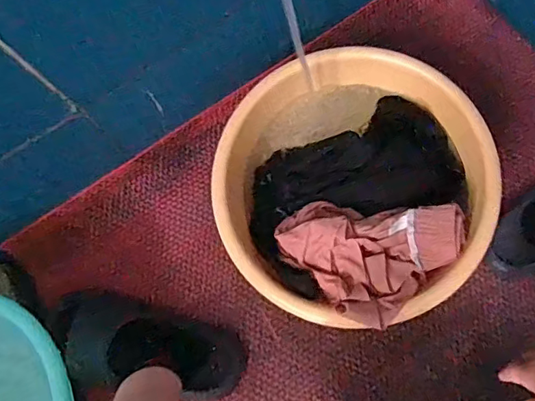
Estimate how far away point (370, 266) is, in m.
0.612
